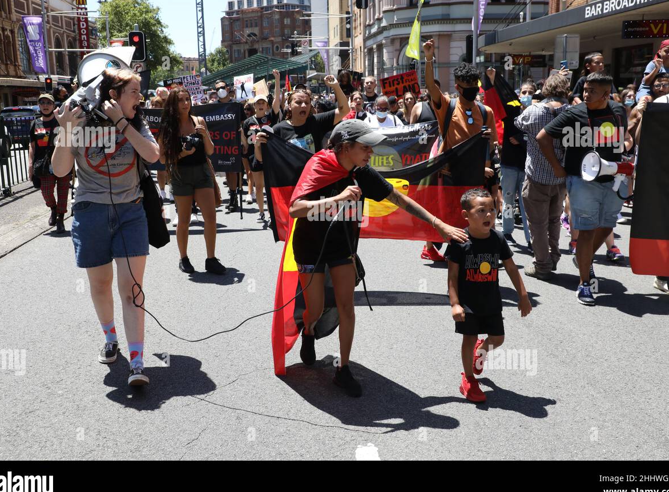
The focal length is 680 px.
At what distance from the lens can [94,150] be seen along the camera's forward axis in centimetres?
445

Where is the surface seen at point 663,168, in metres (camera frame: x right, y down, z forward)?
(3.06, -0.72, 6.27)

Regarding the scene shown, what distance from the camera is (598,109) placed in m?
6.31

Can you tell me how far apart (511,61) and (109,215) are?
20.3 meters

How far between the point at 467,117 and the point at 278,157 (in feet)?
7.12

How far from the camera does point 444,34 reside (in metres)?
46.5

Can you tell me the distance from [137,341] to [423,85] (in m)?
31.8

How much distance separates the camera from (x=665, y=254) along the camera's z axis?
6.31 m

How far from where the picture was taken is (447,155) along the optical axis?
22.0 ft

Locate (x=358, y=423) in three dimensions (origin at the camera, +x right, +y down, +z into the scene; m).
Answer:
(0.14, 1.05, 4.01)

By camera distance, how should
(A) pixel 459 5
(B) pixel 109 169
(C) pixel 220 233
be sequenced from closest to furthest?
(B) pixel 109 169
(C) pixel 220 233
(A) pixel 459 5

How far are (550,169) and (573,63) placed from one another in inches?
261

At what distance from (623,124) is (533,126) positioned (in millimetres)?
952

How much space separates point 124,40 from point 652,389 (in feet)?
70.0

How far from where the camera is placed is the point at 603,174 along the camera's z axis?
20.6 ft

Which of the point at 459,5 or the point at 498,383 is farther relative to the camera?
the point at 459,5

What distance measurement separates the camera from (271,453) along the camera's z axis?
362 cm

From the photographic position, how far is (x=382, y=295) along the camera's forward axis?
6687 millimetres

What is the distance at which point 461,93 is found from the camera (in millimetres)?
7105

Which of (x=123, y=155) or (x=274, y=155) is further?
(x=274, y=155)

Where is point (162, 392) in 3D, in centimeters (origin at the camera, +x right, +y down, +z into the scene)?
(-114, 97, 449)
